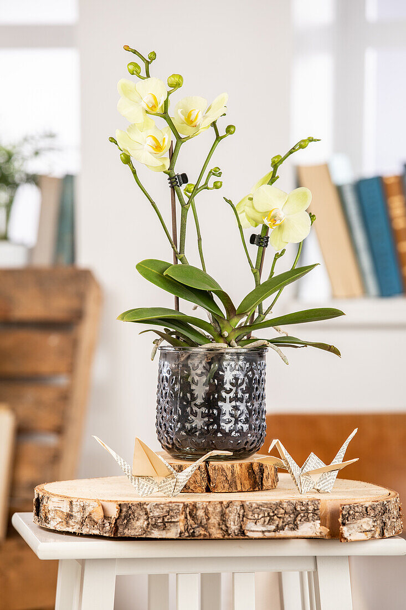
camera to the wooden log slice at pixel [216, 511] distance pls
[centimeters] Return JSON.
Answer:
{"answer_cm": 88.3}
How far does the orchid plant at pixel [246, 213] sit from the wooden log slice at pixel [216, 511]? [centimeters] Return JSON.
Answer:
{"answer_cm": 30.1}
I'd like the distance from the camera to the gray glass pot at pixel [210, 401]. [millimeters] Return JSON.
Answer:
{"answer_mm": 962}
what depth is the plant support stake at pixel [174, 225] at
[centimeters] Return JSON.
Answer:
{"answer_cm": 101.6}
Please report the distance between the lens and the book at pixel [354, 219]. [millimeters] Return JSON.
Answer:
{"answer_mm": 1707}
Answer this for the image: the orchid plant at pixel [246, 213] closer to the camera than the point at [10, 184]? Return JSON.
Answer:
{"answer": true}
